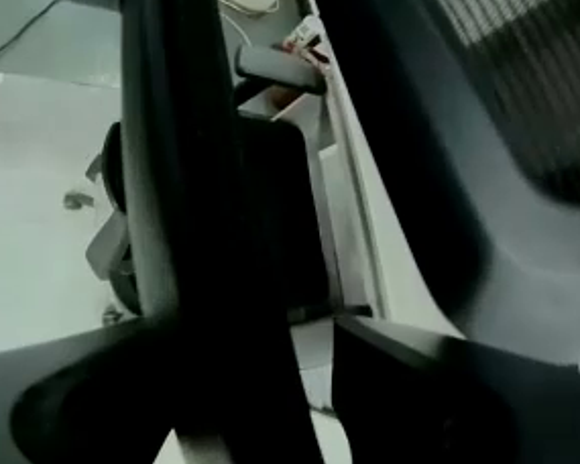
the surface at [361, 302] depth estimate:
104 cm
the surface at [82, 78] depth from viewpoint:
64 cm
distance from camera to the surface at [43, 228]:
76 cm
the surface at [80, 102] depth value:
72 cm
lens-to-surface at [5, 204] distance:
69 cm
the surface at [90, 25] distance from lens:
65 cm
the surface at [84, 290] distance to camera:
81 cm
